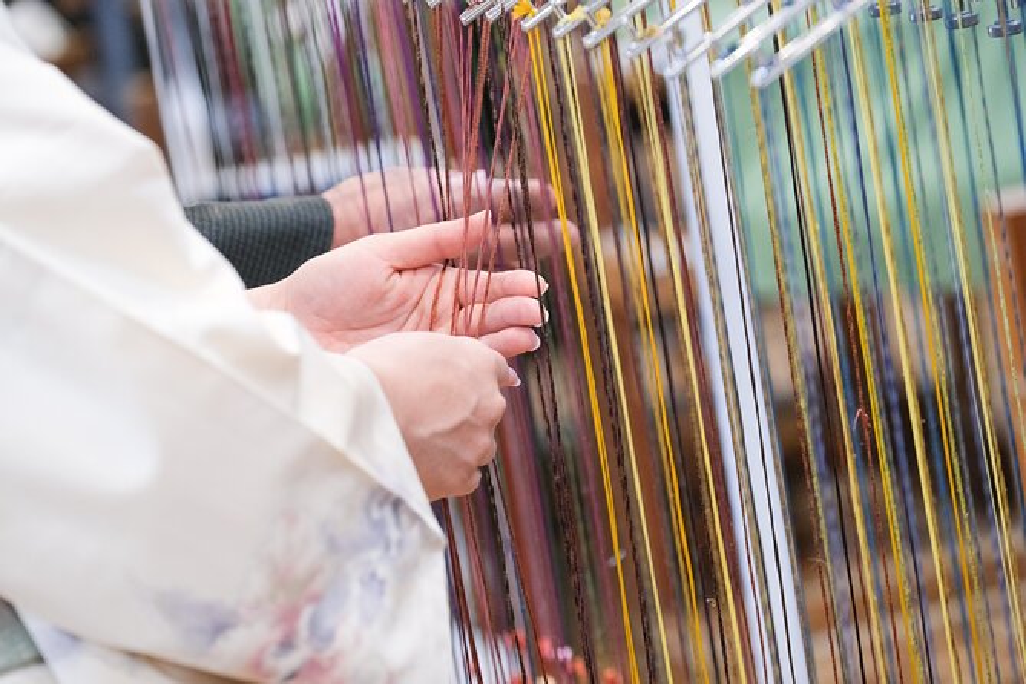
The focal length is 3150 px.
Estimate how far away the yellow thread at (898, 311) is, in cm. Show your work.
Edges: (853, 20), (956, 683)
Physical span ≈ 39.1 cm
Span in the image = √((956 − 853)² + (683 − 20)²) = 671 px
Depth = focal length × physical span ÷ span in the image = 3150 × 39.1 ÷ 671 = 183.6 cm
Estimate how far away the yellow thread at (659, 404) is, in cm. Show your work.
Edges: (603, 43), (699, 677)
Physical span ≈ 38.7 cm
Span in the image = √((699 − 603)² + (677 − 43)²) = 641 px
Depth = focal length × physical span ÷ span in the image = 3150 × 38.7 ÷ 641 = 190.2 cm
